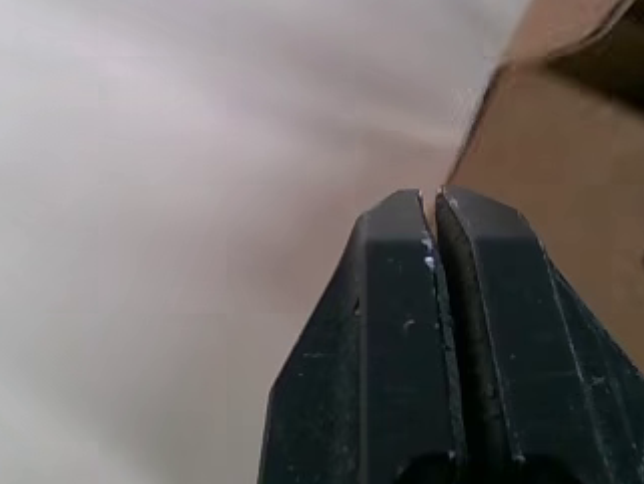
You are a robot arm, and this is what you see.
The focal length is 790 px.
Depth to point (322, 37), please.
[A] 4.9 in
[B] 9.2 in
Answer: B
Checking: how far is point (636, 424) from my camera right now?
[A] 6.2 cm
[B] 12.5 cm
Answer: A
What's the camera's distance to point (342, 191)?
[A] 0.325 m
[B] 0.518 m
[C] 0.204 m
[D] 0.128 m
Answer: C
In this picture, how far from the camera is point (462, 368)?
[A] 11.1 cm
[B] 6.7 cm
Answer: B
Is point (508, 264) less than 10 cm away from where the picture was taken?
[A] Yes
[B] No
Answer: A
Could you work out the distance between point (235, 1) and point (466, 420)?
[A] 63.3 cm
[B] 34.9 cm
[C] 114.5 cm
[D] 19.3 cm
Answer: D
